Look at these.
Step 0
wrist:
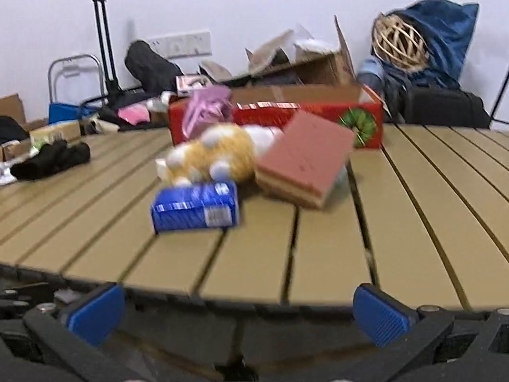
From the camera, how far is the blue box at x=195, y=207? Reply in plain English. The blue box at x=195, y=207 sits about 0.303 m away.
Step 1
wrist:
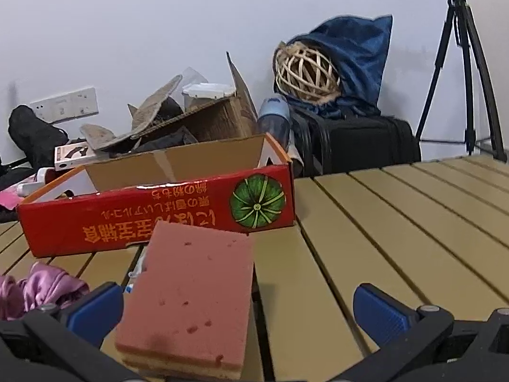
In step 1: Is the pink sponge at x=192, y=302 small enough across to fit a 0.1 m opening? yep
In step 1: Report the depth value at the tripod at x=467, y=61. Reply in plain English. 0.819 m from the camera.
